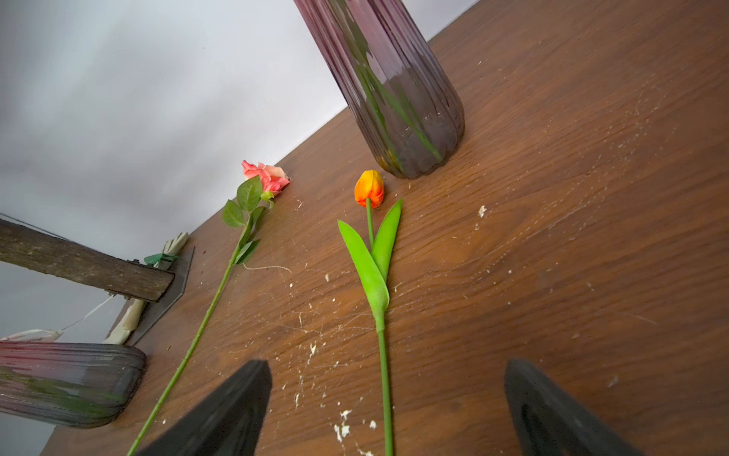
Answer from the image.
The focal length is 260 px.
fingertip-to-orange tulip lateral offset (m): left 0.011
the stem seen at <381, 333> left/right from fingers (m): left 0.001
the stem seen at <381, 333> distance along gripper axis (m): 0.085
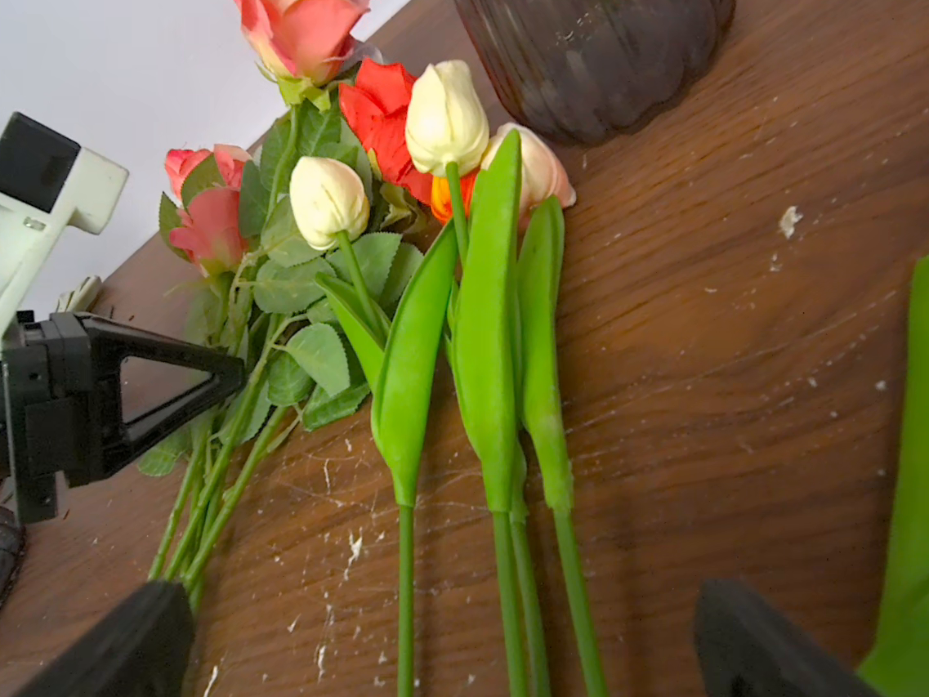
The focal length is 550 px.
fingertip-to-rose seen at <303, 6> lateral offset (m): left 0.066
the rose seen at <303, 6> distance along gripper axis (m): 0.258
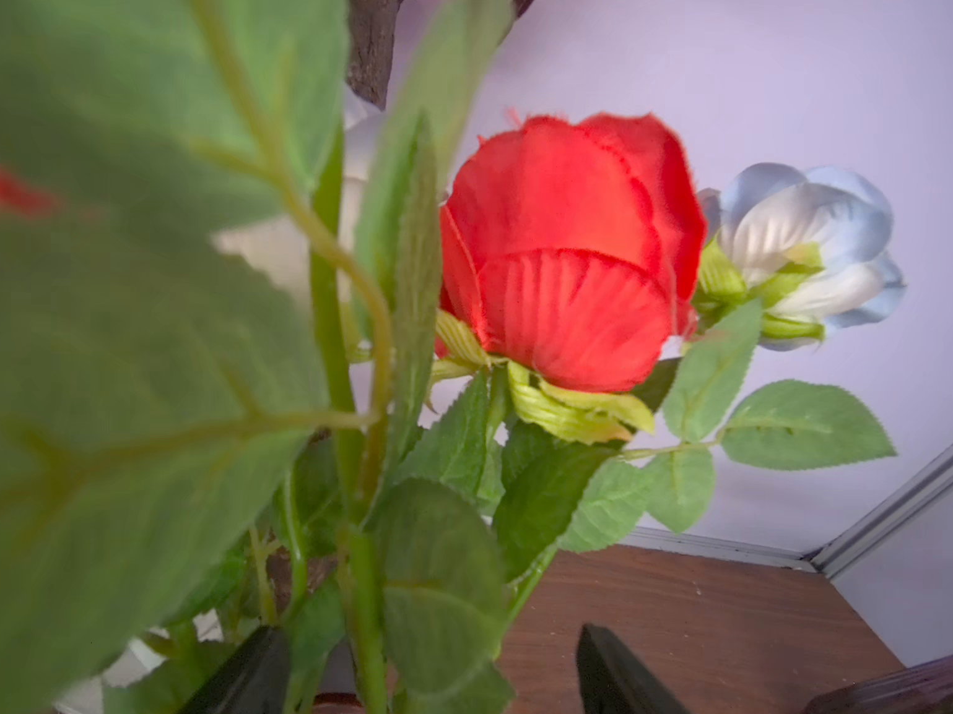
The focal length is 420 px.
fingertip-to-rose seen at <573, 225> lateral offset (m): right 0.033
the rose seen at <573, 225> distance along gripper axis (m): 0.038
